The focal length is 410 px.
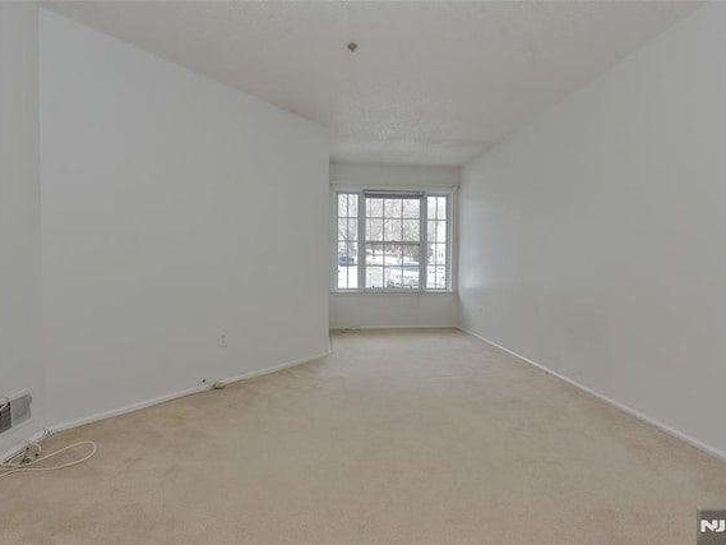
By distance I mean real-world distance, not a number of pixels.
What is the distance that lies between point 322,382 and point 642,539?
8.30 ft

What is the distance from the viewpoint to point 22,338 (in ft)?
7.86

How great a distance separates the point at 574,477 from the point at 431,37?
2.73 meters

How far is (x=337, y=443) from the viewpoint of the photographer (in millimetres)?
2437

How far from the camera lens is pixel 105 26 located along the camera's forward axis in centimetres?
267

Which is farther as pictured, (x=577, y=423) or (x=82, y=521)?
(x=577, y=423)

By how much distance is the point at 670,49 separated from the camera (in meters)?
2.53

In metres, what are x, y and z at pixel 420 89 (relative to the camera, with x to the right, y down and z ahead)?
(0.50, -1.58, 3.55)

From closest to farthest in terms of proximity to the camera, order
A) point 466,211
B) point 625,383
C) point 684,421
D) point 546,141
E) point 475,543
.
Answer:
point 475,543
point 684,421
point 625,383
point 546,141
point 466,211

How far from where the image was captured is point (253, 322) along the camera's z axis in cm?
384

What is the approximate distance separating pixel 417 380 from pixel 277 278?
1663mm

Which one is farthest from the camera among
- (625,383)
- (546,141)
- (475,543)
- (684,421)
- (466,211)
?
(466,211)

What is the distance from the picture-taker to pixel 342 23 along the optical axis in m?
2.58

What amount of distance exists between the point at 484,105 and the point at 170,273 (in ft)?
10.3

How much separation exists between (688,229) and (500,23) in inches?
66.3

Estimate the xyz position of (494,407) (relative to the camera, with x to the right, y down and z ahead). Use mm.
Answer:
(967, 994, 3013)

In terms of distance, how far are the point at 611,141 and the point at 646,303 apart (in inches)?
48.9

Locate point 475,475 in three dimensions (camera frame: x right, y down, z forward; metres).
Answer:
(0.57, 1.02, 2.06)

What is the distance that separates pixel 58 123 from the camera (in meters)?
2.58

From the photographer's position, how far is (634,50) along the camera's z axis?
2.79 meters

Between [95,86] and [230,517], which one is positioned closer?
[230,517]

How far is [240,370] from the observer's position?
3.73 metres

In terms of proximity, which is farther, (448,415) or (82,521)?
(448,415)
